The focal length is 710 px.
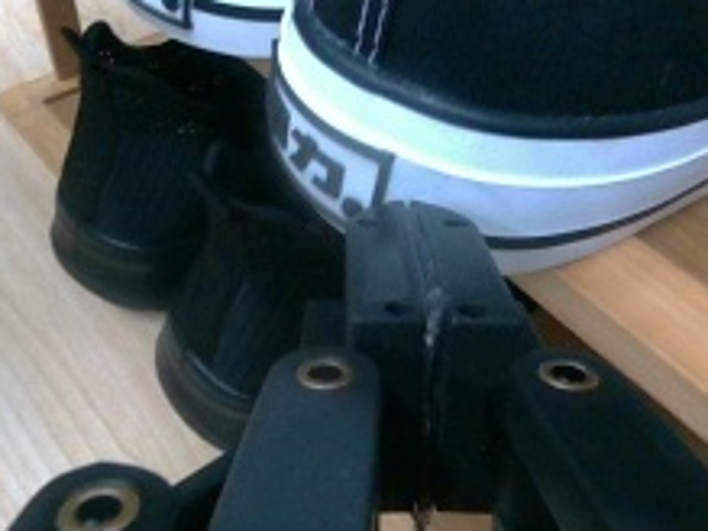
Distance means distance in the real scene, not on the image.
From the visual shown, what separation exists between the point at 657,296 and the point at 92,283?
0.791ft

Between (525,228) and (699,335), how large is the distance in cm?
3.5

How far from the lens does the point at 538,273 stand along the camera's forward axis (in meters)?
0.13

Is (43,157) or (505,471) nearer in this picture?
(505,471)

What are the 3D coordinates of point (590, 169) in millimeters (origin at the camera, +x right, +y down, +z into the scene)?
(41, -17, 122)

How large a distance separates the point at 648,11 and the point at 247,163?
137 millimetres

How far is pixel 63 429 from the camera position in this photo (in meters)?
0.29

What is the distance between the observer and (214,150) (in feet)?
0.71

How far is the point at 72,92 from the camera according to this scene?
0.40m

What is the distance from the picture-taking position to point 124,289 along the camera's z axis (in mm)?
301

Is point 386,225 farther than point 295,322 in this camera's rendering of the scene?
No

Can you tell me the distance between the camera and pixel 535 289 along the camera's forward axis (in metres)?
0.13

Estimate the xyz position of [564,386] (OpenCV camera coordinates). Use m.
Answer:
(0.021, 0.012, 0.073)

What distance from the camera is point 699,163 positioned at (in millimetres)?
129

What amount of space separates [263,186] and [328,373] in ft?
0.49

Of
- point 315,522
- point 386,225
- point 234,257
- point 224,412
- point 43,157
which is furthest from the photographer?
point 43,157

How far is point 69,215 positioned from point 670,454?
0.28 metres

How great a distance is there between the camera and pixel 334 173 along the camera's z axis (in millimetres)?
126

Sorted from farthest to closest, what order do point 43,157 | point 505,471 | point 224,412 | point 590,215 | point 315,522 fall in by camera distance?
point 43,157 > point 224,412 > point 590,215 > point 505,471 > point 315,522

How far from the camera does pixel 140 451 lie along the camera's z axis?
28.9 centimetres

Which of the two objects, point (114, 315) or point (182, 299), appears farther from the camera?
point (114, 315)

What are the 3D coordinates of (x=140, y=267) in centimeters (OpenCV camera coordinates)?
(-8.9, 0.1, 29.3)
